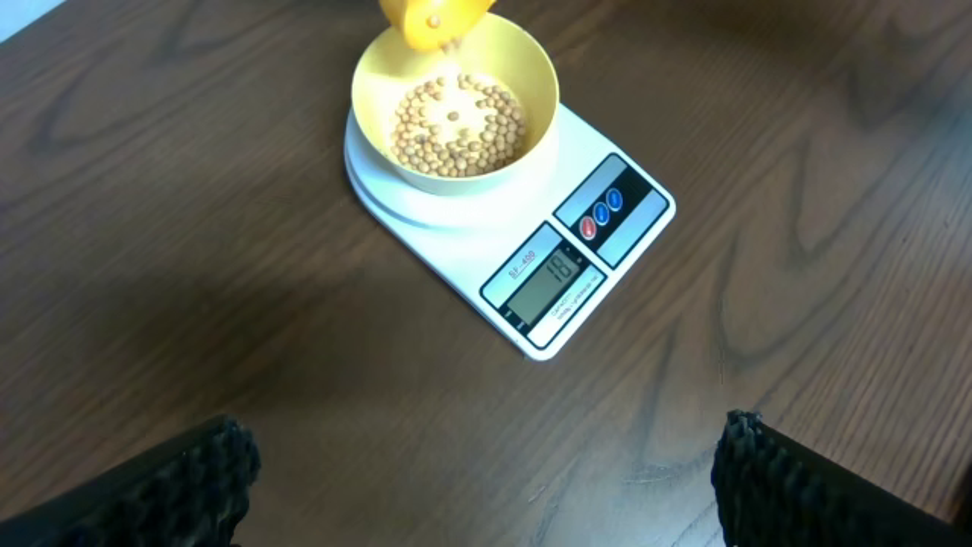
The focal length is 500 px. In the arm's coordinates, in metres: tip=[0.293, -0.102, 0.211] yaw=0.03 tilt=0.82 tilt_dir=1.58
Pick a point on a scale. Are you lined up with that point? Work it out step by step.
Scale: at (535, 243)
Going straight down, the gripper lands at: (479, 456)
Error right in the image ~ 0.034 m
Error up in the image ~ 0.129 m
Image right, in the arm's axes = (cos(yaw), sin(yaw)) = (cos(0.03), sin(0.03)) = (1.000, 0.030)
Image up, in the arm's axes = (-sin(yaw), cos(yaw)) = (-0.030, 1.000)
Move = error right * image right + error up * image up = 0.034 * (1.000, 0.030) + 0.129 * (-0.030, 1.000) = (0.030, 0.130) m
Goal = tip + move = (0.293, -0.102) + (0.030, 0.130) = (0.323, 0.028) m
Distance to move = sqrt(0.030**2 + 0.130**2) = 0.133 m
Lined up (within 0.02 m)? 0.133 >= 0.02, so no
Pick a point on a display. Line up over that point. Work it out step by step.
Display: at (555, 274)
Going straight down, the gripper lands at: (479, 456)
Error right in the image ~ 0.046 m
Error up in the image ~ 0.110 m
Image right, in the arm's axes = (cos(yaw), sin(yaw)) = (cos(0.03), sin(0.03)) = (1.000, 0.030)
Image up, in the arm's axes = (-sin(yaw), cos(yaw)) = (-0.030, 1.000)
Move = error right * image right + error up * image up = 0.046 * (1.000, 0.030) + 0.110 * (-0.030, 1.000) = (0.043, 0.111) m
Goal = tip + move = (0.293, -0.102) + (0.043, 0.111) = (0.336, 0.009) m
Distance to move = sqrt(0.043**2 + 0.111**2) = 0.119 m
Lined up to begin with (within 0.02 m)? 0.119 >= 0.02, so no
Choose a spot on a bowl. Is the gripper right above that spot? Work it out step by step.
Bowl: at (501, 52)
Going straight down, the gripper lands at: (479, 456)
Error right in the image ~ 0.009 m
Error up in the image ~ 0.241 m
Image right, in the arm's axes = (cos(yaw), sin(yaw)) = (cos(0.03), sin(0.03)) = (1.000, 0.030)
Image up, in the arm's axes = (-sin(yaw), cos(yaw)) = (-0.030, 1.000)
Move = error right * image right + error up * image up = 0.009 * (1.000, 0.030) + 0.241 * (-0.030, 1.000) = (0.002, 0.241) m
Goal = tip + move = (0.293, -0.102) + (0.002, 0.241) = (0.295, 0.139) m
Distance to move = sqrt(0.002**2 + 0.241**2) = 0.241 m
Lined up (within 0.02 m)? 0.241 >= 0.02, so no
